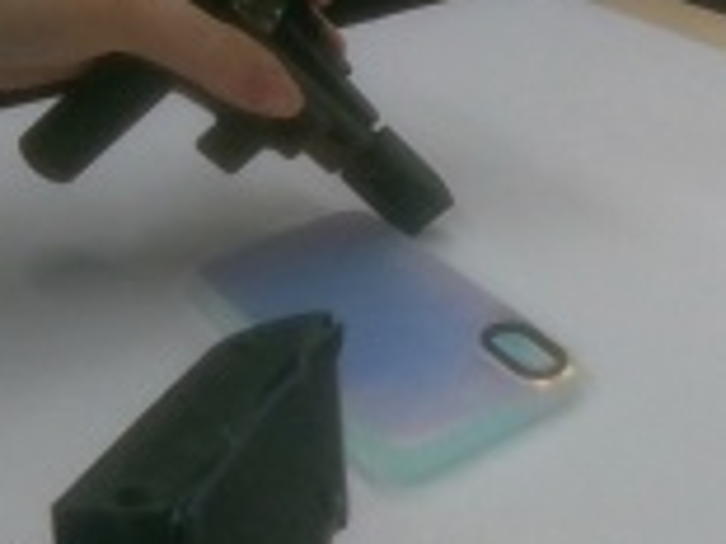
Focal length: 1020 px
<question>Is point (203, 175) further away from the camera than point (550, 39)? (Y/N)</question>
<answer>N.</answer>
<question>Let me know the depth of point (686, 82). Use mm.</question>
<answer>519mm.</answer>
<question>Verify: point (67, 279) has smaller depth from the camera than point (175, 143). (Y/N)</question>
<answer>Y.</answer>
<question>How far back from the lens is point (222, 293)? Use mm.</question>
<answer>388mm.</answer>
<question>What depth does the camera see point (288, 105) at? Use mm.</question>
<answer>349mm.</answer>
